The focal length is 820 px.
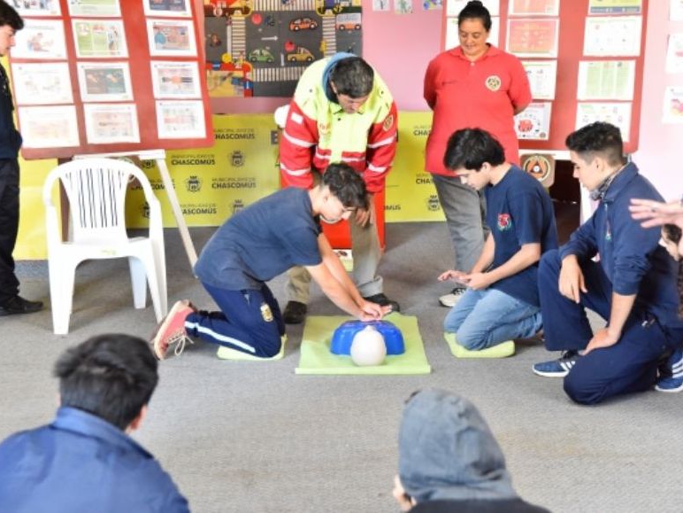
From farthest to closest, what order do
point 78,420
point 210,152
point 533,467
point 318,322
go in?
point 210,152
point 318,322
point 533,467
point 78,420

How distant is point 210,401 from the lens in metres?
2.99

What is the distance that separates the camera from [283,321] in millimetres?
3755

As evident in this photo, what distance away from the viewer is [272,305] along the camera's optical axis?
347 centimetres

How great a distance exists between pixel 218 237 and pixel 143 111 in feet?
4.02

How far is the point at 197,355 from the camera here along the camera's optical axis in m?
3.43

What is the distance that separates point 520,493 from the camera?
7.86 ft

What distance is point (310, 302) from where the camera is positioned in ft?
13.6

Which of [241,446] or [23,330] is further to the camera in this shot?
[23,330]

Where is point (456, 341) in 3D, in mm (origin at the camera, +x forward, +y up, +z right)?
(3492, -361, 491)

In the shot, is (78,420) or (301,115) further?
(301,115)

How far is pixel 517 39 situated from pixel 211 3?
2.26 m

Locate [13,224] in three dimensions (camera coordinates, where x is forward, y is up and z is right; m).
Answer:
(3.85, 0.15, -1.54)

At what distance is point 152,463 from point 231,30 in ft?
15.0

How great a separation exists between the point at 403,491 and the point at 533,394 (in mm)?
1667

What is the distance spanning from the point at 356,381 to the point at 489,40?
2.15 metres

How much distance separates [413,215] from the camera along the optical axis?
5741 millimetres

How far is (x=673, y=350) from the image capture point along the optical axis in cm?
301

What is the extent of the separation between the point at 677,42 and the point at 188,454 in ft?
11.7

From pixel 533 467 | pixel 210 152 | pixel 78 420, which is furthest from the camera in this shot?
pixel 210 152

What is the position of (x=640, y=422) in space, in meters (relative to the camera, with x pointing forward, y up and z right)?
(2.84, -0.57, 1.03)

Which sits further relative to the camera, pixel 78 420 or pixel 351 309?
pixel 351 309

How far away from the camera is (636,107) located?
14.2 ft
